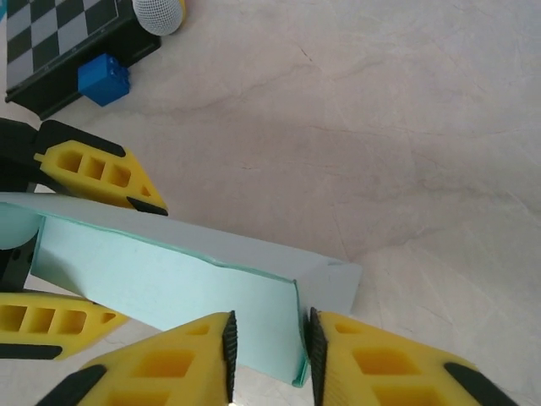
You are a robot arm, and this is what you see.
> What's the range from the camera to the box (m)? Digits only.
0.132
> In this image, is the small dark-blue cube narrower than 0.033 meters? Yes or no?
no
